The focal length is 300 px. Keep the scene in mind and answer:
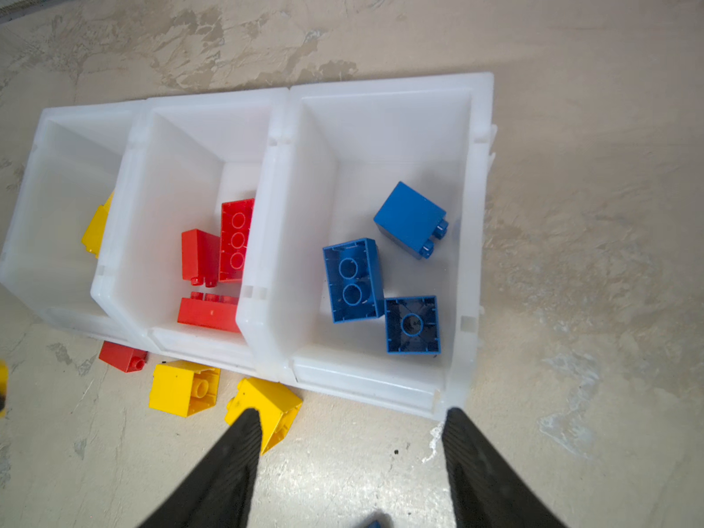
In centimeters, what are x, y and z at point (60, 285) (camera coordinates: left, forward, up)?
(27.3, 27.8, -1.9)

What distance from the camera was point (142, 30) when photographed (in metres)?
0.366

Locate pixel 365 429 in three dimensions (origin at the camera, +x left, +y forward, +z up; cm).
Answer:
(-1.0, 22.1, -11.5)

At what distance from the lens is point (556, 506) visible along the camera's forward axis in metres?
0.184

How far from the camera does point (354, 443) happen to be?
221 millimetres

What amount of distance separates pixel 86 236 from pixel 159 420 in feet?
0.585

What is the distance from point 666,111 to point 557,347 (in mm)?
167

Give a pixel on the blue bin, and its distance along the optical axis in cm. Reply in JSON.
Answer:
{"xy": [368, 379], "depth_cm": 18.2}

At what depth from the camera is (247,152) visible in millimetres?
262

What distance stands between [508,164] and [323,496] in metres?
0.269

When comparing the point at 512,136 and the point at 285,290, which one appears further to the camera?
the point at 512,136

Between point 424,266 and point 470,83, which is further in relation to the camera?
point 424,266

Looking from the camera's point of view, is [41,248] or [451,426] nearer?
[451,426]

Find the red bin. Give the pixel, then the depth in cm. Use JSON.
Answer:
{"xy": [195, 342], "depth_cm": 22.3}

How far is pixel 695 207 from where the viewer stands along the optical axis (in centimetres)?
18.8

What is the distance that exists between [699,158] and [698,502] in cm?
19.3

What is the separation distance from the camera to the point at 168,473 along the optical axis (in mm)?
260

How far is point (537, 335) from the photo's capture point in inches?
7.89

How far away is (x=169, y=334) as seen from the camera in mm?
229
